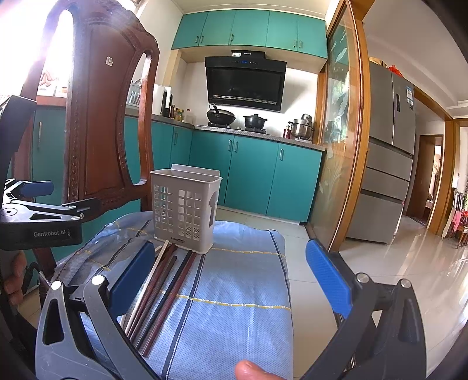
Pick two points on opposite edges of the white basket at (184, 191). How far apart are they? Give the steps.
Real size ≈ 17.8 cm
Edges: (176, 244), (187, 166)
Size in the image = √((187 - 176)² + (244 - 166)²) = 79 px
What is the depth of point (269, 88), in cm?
175.1
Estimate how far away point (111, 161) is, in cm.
34.6
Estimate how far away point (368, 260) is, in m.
1.097
